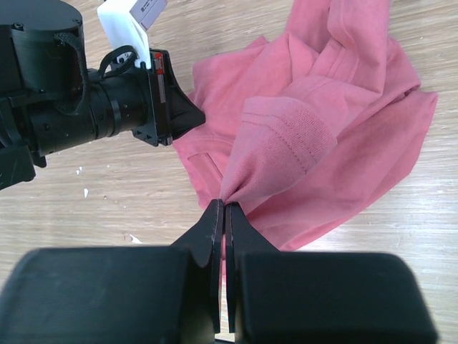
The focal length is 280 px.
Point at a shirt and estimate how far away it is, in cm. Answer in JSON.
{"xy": [286, 150], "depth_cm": 14.8}
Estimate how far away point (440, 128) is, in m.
0.30
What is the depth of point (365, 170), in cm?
30.4
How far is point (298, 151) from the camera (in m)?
0.15
